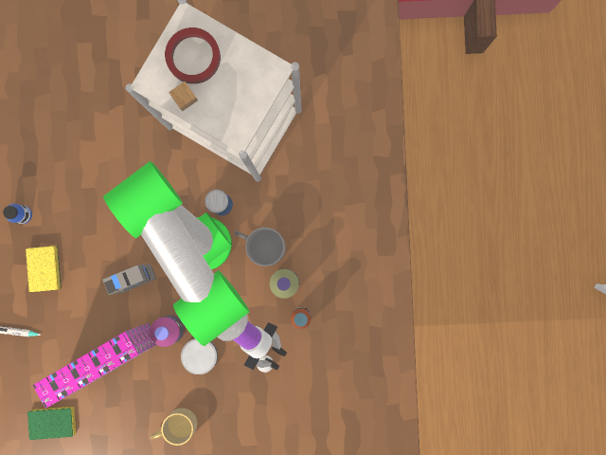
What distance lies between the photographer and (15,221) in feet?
7.230

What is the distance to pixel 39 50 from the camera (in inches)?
90.33

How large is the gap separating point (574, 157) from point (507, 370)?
2.297 ft

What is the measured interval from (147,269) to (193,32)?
2.144ft

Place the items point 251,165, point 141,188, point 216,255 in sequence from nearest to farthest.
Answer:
point 141,188
point 251,165
point 216,255

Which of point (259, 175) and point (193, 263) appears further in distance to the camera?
point (259, 175)

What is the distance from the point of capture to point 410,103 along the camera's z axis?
300.0 cm

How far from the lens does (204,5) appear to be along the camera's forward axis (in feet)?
7.532

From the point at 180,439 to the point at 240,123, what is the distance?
85.1 cm

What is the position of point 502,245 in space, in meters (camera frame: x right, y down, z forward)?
(0.627, 0.058, 2.981)

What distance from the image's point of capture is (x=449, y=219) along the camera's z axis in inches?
117.55

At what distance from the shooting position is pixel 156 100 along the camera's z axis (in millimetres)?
1773

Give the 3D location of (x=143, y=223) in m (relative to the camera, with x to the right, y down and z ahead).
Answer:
(-0.285, -0.008, 1.692)

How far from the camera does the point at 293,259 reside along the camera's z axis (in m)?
2.271

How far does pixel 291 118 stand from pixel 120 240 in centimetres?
50.2

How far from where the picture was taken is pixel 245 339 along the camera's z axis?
183.9cm

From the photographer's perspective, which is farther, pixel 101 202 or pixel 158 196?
pixel 101 202

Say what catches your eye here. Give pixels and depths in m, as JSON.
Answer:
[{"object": "can", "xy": [199, 356], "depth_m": 2.229}, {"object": "mug", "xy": [177, 427], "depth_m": 2.254}]
